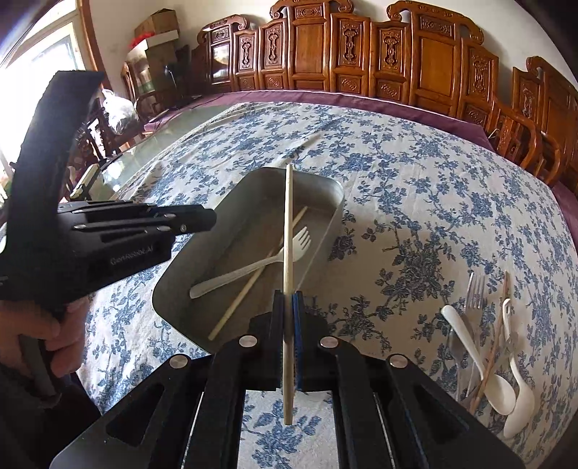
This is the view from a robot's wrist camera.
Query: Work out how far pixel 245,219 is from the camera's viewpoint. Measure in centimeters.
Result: From the lens, pixel 245,219 is about 28.2 cm away.
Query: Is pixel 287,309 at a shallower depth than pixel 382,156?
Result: Yes.
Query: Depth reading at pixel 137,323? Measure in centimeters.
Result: In camera coordinates, pixel 137,323 has a depth of 21.2 cm.
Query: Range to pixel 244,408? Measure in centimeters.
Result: Pixel 244,408 sits 15.3 cm from the camera.
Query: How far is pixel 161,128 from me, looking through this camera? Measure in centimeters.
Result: In this image, the depth of pixel 161,128 is roughly 67.0 cm.
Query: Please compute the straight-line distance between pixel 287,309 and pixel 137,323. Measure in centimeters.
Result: distance from pixel 287,309 to pixel 137,323 is roughly 21.4 cm
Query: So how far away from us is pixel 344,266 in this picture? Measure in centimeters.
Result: The depth at pixel 344,266 is 23.1 cm.
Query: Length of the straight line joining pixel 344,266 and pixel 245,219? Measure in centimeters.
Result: The Euclidean distance from pixel 344,266 to pixel 245,219 measures 13.7 cm.
